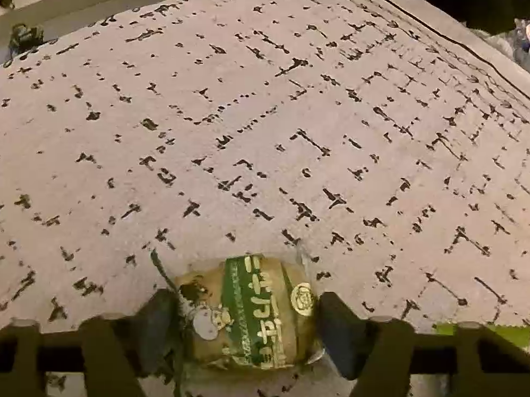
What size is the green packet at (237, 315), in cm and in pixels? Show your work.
Real size ≈ 4.8 cm
Edges: (181, 324), (315, 303)
Size in pixels = sqrt((315 - 181)^2 + (324 - 303)^2) = 136 px
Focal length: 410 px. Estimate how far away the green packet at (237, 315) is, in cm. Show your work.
Depth = focal length * real size / size in pixels = 410 * 4.8 / 136 = 14.5 cm
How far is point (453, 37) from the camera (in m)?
0.34
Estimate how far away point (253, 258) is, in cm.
14.6
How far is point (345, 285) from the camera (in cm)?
17.6
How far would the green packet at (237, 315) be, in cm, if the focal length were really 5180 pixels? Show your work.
Depth = focal length * real size / size in pixels = 5180 * 4.8 / 136 = 182.8 cm
